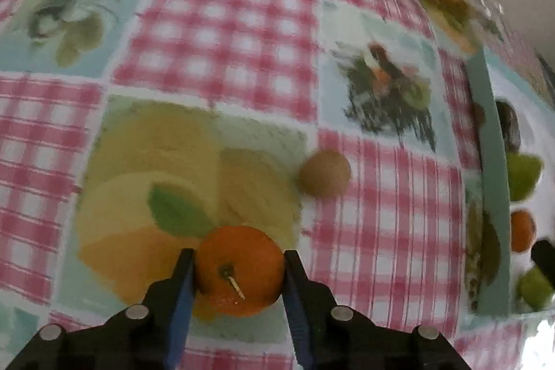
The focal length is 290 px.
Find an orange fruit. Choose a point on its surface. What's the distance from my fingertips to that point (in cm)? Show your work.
Where the fingertips would meet: pixel (234, 255), depth ≈ 13.1 cm
Orange fruit: pixel (239, 262), depth ≈ 10.3 cm
Forward = object depth - fingertip depth = 10.3 - 13.1 = -2.8 cm
Right of the fingertips ≈ 0.2 cm
Down from the fingertips ≈ -0.5 cm
Straight-line distance = √(forward² + right² + down²) = √((-2.8)² + 0.2² + (-0.5)²) = 2.9 cm
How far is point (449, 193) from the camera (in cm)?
16.6
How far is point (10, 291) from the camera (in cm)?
11.0
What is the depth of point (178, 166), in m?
0.14
